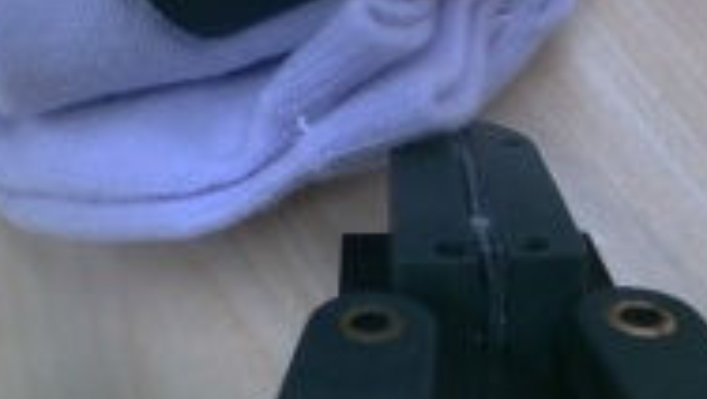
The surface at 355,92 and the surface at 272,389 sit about 4 centimetres from each other.
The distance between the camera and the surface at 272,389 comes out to 11 centimetres.
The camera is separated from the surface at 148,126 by 11 centimetres.
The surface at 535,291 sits 7 centimetres from the camera.
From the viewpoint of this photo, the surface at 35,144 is 11 centimetres away.
